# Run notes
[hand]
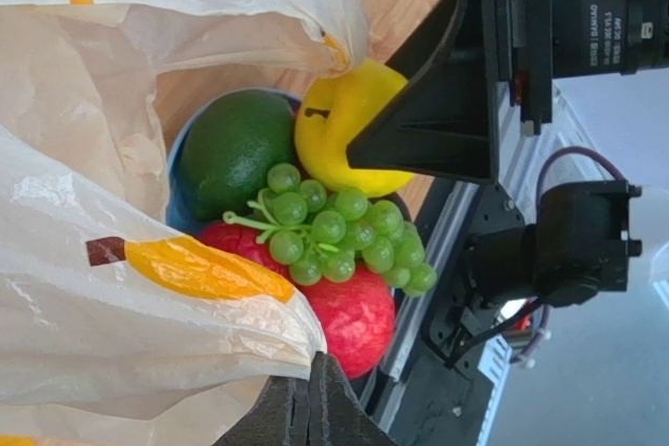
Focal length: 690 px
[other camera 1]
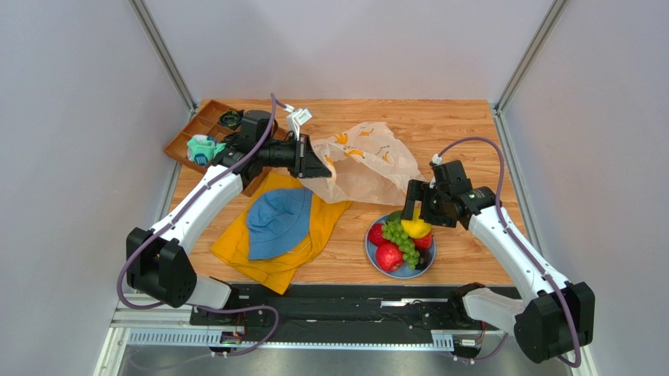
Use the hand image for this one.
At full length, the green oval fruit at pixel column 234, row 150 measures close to 89 mm.
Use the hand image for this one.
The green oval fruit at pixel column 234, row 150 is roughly 56 mm across.
